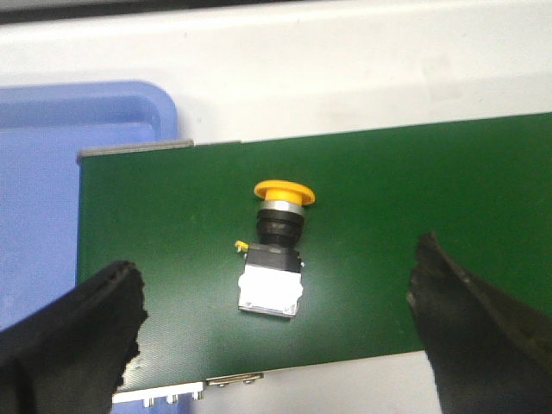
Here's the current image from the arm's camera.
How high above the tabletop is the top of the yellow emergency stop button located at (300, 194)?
0.091 meters
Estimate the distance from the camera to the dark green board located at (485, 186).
0.289 meters
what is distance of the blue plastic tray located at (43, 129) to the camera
0.359 meters
